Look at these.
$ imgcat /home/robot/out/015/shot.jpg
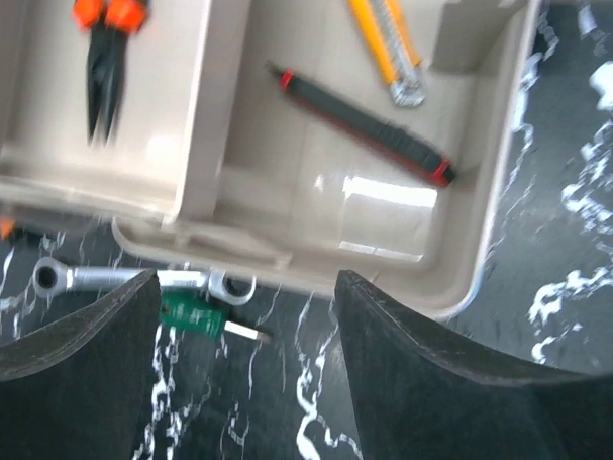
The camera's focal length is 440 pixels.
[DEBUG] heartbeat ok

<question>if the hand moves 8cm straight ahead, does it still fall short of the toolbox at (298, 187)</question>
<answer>Yes</answer>
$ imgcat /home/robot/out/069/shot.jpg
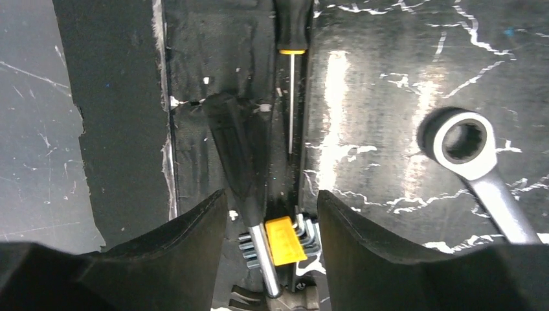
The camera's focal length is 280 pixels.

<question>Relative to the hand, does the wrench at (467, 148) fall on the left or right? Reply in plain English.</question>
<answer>From what I can see, right.</answer>
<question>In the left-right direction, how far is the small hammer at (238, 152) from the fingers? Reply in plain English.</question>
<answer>Estimate: 1.7cm left.</answer>
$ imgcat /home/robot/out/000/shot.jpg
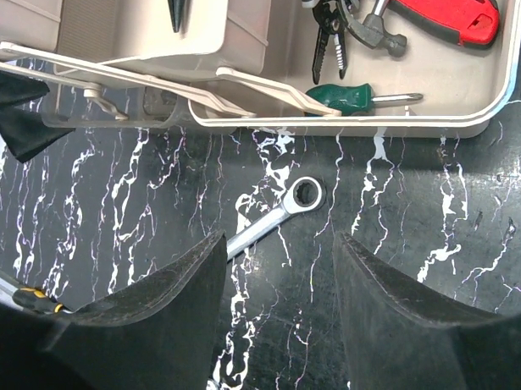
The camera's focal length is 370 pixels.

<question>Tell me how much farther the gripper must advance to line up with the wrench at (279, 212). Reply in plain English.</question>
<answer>13.0cm from the fingertips.</answer>
